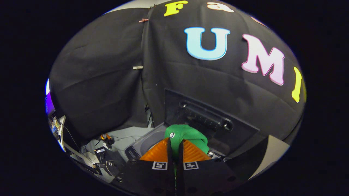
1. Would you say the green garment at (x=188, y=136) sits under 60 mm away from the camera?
no
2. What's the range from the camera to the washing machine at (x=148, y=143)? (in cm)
roughly 36.6 cm
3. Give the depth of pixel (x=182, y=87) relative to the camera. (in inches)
roughly 28.7 in
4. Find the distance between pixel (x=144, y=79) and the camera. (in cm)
roughly 89.8 cm
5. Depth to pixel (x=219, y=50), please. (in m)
roughly 0.432 m
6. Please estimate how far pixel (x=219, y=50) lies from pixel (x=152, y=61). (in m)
roughly 0.625 m
